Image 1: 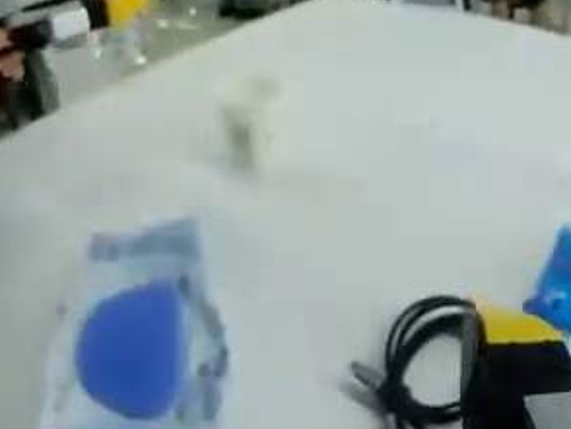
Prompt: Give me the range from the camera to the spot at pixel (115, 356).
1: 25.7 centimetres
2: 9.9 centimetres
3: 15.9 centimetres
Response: 1

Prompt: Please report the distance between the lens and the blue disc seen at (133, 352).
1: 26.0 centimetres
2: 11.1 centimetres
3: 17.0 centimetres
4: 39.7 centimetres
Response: 1

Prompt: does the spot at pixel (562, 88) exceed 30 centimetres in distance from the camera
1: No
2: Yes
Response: 2

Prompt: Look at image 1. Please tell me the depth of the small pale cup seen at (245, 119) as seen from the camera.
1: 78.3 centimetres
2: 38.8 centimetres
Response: 2

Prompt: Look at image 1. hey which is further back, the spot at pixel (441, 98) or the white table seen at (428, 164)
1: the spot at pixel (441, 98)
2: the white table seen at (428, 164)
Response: 1

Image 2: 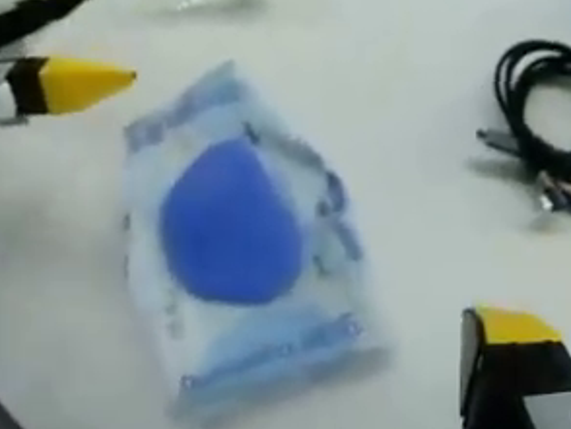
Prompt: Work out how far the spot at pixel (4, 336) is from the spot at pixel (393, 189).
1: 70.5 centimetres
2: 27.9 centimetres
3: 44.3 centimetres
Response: 2

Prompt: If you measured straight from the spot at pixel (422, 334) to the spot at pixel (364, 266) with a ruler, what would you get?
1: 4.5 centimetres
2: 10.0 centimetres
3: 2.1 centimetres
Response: 1

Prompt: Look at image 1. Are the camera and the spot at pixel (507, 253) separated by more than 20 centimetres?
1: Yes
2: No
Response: 1

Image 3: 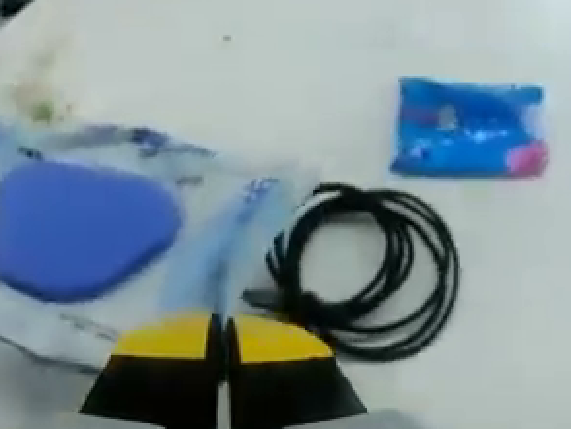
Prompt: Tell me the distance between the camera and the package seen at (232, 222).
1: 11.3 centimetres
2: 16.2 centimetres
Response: 2

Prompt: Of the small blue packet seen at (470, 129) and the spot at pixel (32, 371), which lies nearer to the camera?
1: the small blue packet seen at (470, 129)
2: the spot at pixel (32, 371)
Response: 2

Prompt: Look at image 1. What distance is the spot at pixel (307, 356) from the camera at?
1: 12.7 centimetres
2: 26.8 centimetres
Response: 2

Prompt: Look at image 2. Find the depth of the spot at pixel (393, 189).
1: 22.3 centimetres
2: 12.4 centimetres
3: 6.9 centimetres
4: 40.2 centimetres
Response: 1

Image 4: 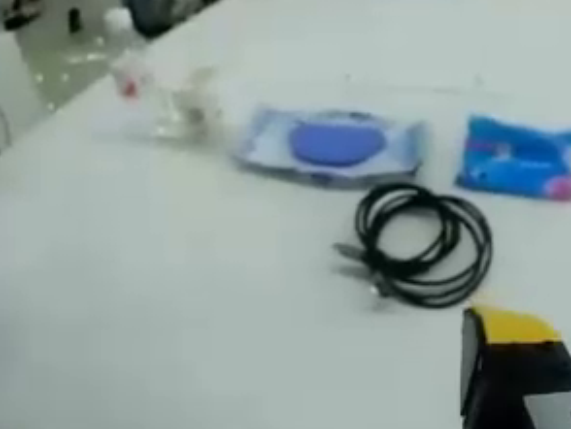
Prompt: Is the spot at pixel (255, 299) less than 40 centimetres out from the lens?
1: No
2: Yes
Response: 2

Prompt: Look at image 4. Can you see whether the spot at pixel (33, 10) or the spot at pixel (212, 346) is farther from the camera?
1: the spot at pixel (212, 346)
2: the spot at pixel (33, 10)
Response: 2

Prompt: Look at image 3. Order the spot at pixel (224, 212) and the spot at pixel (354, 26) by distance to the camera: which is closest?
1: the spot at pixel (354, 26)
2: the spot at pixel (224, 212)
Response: 2

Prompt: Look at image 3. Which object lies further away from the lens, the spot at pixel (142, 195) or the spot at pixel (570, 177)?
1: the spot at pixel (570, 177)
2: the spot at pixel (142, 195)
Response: 1

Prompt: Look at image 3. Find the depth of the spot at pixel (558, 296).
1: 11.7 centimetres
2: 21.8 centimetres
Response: 2

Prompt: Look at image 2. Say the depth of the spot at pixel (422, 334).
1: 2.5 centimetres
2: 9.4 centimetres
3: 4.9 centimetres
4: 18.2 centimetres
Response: 4

